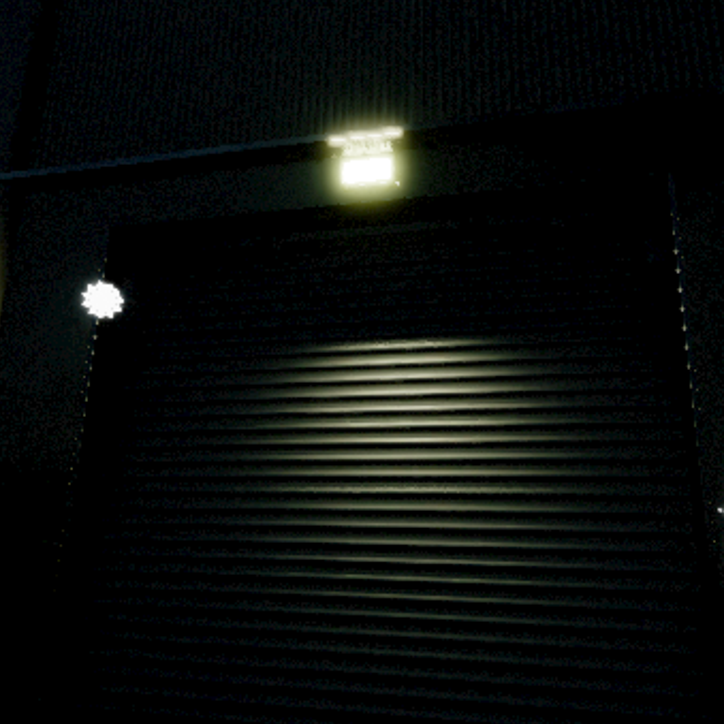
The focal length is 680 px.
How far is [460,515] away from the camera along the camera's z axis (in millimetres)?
5367

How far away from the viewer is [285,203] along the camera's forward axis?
20.2 ft

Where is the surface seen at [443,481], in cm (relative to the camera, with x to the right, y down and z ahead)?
(64, 97, 547)

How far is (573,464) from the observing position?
5.31 m

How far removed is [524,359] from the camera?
564cm

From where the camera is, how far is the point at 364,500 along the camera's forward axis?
5.56m

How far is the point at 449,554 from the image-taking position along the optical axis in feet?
17.4

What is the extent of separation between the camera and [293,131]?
638 centimetres

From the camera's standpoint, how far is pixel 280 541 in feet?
18.4

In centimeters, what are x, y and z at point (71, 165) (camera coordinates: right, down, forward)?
(-278, -186, 648)

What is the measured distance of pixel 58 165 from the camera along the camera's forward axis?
6859 mm

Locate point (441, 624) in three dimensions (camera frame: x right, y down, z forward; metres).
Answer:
(0.59, 2.00, 5.15)
